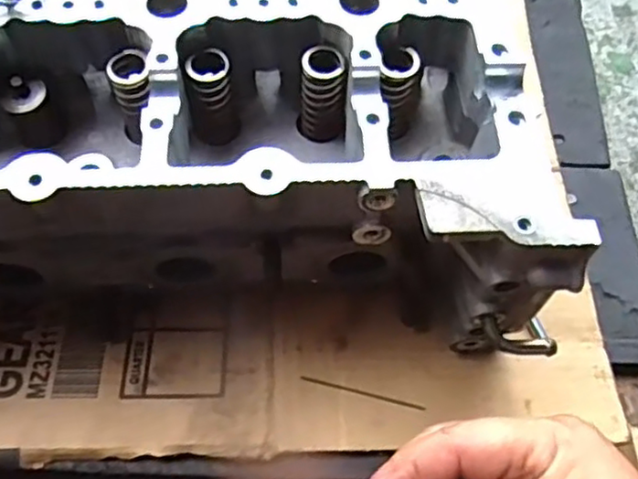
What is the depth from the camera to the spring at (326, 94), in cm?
35.1
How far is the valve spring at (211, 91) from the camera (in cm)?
34.7
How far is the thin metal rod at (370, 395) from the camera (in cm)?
36.8
